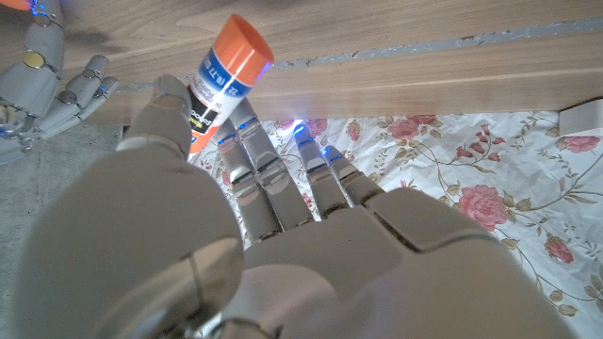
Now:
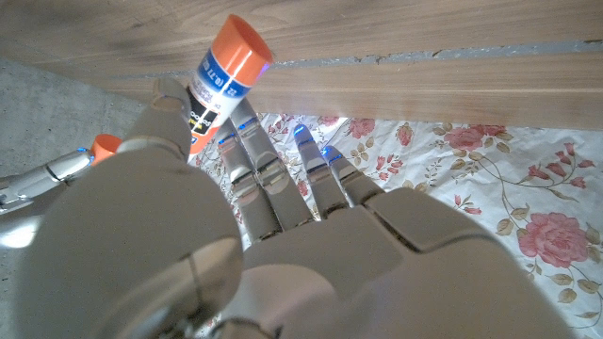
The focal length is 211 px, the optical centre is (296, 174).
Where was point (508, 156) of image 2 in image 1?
[440, 141]
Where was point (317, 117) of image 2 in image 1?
[273, 121]
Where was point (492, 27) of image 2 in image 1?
[390, 29]
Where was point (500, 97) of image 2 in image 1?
[421, 89]
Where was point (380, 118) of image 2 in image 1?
[331, 117]
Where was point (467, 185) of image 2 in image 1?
[410, 170]
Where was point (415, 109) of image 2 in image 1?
[358, 106]
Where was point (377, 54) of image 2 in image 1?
[305, 57]
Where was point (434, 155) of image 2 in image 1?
[381, 147]
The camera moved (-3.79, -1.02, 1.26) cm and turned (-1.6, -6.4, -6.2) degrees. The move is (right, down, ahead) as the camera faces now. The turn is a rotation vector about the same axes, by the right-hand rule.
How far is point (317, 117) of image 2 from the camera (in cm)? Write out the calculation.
Match in image 1: (273, 121)
Lens distortion: small
Corrected for the turn = (273, 121) rotated by (1.6, 6.4, 6.2) degrees = (303, 114)
Disparity in x = 303 - 317 = -14 px
Pixels from centre = 303 - 296 = 7 px
Depth = (focal length * move right - pixels from centre * move ahead) / disparity = (211 * (-3.79) - 7 * 1.26) / (-14) = (-799.69 - 8.82) / (-14) = -808.51 / (-14) = 57.8 cm
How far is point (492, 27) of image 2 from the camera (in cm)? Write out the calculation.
Match in image 1: (390, 29)
Lens distortion: small, but non-square pixels can throw off triangulation
Depth by eye ~ 18.0 cm
